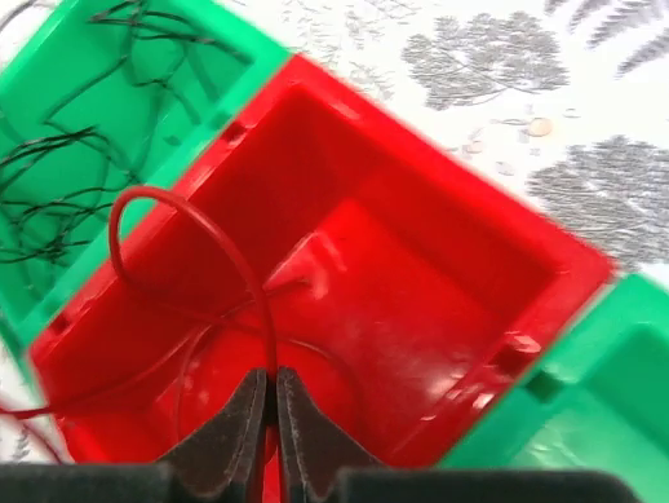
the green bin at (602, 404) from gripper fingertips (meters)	0.120
